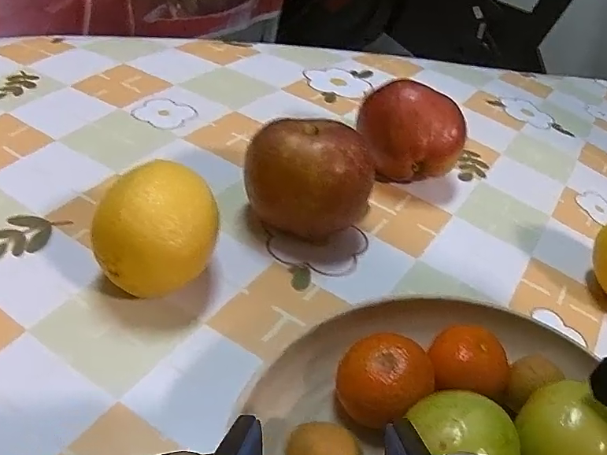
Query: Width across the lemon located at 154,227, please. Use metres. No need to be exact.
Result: 0.06 metres
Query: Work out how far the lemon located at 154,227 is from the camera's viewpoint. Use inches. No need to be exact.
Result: 9 inches
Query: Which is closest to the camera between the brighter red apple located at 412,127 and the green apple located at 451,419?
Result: the green apple
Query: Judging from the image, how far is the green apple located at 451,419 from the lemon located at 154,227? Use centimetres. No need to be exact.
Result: 14 centimetres
